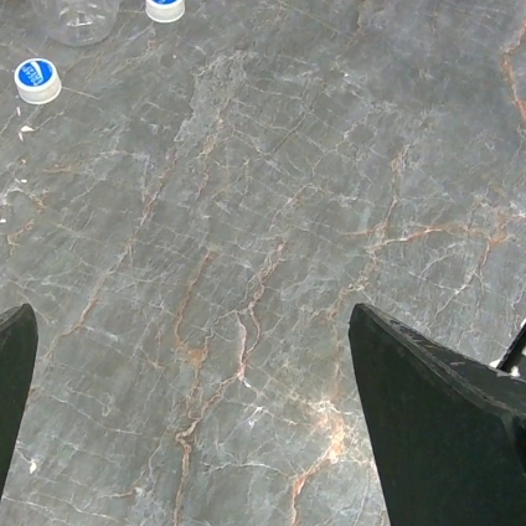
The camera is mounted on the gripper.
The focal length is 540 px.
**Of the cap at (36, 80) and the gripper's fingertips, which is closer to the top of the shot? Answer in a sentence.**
The cap at (36, 80) is closer to the top edge than the gripper's fingertips.

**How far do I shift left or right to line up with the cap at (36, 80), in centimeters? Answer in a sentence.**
The left/right gap between the gripper fingers and the cap at (36, 80) measures 11.1 cm left.

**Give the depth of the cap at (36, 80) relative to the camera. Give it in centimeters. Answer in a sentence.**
From the viewpoint of this photo, the cap at (36, 80) is 37.2 cm away.

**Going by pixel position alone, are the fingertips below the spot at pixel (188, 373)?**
No.

